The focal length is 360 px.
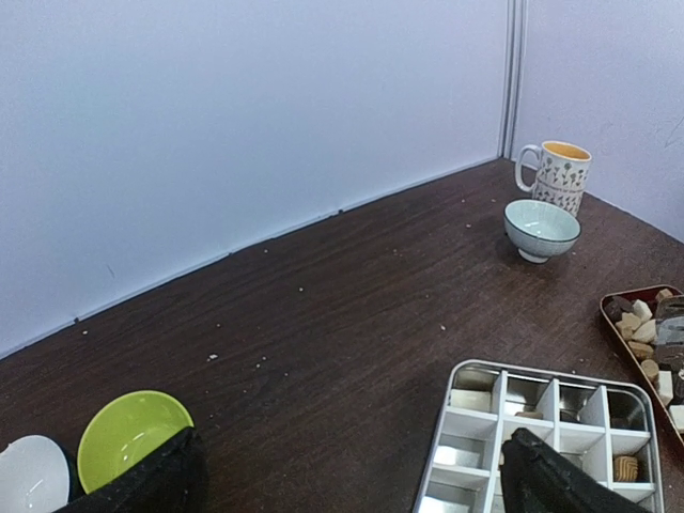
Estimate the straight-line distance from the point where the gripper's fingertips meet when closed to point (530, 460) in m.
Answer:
0.05

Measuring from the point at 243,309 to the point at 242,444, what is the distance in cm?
17.9

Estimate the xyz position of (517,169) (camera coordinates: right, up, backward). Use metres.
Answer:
(0.299, 0.175, -0.582)

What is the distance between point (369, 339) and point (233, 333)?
15.4 centimetres

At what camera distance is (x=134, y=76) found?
1.143 ft

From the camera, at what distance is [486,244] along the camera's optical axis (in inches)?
19.73

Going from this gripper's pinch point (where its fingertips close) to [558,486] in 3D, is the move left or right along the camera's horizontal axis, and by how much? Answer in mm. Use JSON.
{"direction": "right", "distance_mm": 45}

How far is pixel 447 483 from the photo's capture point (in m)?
0.23

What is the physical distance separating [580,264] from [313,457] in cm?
43.6

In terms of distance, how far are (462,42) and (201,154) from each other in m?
0.55

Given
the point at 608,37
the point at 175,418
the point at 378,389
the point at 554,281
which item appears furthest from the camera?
the point at 608,37

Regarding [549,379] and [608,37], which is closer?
[549,379]

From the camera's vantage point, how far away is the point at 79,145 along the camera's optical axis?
34.7 cm

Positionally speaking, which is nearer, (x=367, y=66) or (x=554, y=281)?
(x=554, y=281)

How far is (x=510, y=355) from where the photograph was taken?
34.0 cm

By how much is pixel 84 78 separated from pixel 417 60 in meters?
0.53

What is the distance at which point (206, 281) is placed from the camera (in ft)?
1.54

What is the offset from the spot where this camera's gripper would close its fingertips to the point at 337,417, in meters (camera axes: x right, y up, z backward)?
(-0.013, -0.081, -0.208)

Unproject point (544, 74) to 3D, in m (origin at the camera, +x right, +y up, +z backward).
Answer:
(0.439, 0.437, -0.655)

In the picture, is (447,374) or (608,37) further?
(608,37)

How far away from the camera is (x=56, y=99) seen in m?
0.30

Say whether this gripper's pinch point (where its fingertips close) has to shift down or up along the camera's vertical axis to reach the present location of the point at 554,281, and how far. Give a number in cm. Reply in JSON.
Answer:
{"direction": "up", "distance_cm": 3.4}

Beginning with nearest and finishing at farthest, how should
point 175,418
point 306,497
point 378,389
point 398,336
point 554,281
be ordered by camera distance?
point 306,497 → point 175,418 → point 378,389 → point 398,336 → point 554,281

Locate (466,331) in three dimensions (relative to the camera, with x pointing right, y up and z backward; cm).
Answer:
(12.5, -7.0, -37.2)

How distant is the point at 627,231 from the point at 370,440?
22.61 inches

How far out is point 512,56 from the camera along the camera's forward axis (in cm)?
68.0

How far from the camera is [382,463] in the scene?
0.26 metres
